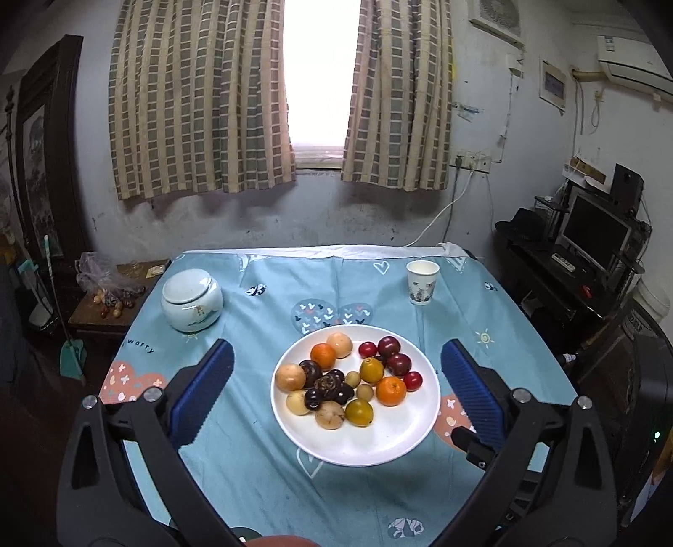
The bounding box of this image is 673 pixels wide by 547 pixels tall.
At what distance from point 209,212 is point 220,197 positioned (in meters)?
0.094

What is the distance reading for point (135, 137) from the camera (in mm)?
750

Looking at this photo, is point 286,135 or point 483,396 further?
point 286,135

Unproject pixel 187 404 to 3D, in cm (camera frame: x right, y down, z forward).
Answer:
(-5.0, 4.7, 6.8)

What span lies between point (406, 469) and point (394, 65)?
42.86 inches

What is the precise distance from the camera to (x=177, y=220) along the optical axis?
3.476 feet

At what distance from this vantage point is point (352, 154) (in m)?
0.909

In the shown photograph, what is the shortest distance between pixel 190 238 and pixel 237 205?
0.983 feet

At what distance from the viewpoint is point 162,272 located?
102.8 cm

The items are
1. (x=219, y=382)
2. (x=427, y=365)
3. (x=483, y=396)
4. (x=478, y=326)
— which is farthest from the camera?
(x=478, y=326)

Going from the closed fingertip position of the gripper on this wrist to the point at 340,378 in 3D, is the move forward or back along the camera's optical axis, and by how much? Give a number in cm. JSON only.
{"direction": "forward", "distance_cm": 23.2}

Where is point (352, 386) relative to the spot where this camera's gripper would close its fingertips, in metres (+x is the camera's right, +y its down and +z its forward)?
(0.024, 0.145, 0.230)

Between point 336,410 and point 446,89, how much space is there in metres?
1.080

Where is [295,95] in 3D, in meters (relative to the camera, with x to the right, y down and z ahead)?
(-0.165, -0.685, 0.861)

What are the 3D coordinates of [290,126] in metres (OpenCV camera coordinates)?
(-0.190, -0.574, 0.937)

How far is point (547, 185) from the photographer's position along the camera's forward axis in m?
1.114

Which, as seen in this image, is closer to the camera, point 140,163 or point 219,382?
point 219,382

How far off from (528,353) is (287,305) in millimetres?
523

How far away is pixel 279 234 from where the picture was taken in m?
1.181

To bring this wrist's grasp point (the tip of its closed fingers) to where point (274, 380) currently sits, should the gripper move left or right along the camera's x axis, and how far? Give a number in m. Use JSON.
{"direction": "left", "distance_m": 0.092}

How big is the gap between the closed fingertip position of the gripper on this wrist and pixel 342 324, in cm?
38.1

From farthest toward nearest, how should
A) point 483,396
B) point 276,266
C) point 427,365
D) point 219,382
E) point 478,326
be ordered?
1. point 276,266
2. point 478,326
3. point 427,365
4. point 219,382
5. point 483,396

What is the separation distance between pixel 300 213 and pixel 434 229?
664 millimetres

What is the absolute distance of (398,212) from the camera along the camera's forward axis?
1.177 m

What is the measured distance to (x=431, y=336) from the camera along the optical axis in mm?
470

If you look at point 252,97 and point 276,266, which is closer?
point 276,266

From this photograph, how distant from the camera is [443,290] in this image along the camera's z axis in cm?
58.6
